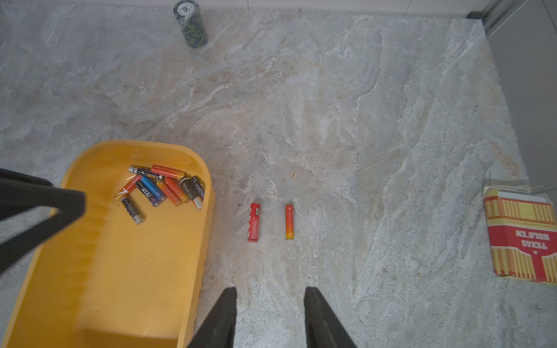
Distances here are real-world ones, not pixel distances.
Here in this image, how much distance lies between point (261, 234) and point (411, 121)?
28.9 cm

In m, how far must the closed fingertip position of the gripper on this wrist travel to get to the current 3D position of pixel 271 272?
0.17

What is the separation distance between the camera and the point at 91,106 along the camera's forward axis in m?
0.33

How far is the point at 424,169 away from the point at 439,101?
0.12 metres

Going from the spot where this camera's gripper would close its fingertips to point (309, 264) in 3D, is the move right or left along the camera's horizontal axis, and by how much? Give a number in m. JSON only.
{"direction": "right", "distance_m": 0.052}

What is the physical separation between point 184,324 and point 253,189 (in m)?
0.16

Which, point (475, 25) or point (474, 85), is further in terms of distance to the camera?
point (475, 25)

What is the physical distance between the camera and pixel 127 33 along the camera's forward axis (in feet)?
1.20

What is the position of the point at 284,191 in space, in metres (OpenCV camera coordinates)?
(0.022, 0.010, 0.284)

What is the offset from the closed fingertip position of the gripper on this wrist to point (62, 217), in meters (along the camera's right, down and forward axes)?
(-0.142, -0.030, 0.038)

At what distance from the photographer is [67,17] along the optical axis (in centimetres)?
37.9

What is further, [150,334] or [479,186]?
[479,186]

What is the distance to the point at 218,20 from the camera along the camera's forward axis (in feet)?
1.21

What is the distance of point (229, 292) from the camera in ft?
0.29

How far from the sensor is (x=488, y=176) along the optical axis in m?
0.29

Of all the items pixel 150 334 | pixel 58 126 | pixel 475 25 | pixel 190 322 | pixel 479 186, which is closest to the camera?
pixel 190 322

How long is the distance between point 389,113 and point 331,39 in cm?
16.6

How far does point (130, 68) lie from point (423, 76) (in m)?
0.51

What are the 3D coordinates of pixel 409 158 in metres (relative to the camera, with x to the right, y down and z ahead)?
(0.211, -0.037, 0.295)

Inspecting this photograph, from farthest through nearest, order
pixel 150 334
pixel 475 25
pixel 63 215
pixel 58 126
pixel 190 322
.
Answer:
pixel 475 25, pixel 58 126, pixel 150 334, pixel 190 322, pixel 63 215

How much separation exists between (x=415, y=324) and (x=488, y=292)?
105mm

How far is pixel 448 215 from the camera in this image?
27.3 cm

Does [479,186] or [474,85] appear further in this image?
[474,85]

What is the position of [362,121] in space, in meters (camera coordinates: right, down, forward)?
(0.148, -0.093, 0.312)

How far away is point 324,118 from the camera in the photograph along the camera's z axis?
1.029ft

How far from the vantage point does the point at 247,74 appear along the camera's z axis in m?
0.34

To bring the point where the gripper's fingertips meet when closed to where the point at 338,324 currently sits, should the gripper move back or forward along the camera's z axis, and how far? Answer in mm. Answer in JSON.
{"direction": "back", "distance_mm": 25}
